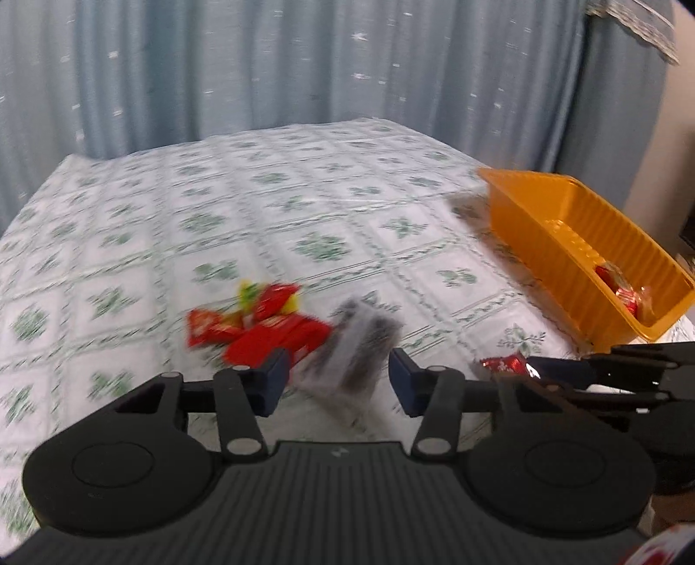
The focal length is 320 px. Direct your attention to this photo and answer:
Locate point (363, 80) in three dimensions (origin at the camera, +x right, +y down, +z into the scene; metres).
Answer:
(0.059, -0.469, 0.682)

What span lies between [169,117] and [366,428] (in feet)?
2.36

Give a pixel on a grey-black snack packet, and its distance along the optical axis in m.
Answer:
(354, 350), 0.196 m

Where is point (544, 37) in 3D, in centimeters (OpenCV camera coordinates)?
(77.5, -89.8, 78.3)

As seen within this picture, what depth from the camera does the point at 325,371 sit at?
0.18 m

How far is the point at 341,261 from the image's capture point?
0.967ft

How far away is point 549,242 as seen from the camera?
0.820 feet

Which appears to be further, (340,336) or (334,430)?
(340,336)

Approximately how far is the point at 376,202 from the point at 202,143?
392 millimetres

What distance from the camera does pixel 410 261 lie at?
0.994ft

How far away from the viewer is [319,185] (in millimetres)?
409

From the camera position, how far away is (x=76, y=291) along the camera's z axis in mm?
232

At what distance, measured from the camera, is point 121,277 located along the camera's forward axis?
25.3cm

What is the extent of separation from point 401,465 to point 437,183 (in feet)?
1.46

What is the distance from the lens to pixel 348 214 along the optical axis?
0.35 metres

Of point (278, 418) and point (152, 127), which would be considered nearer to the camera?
point (278, 418)

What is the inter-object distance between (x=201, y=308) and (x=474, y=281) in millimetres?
241

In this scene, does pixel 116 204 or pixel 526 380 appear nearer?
pixel 526 380
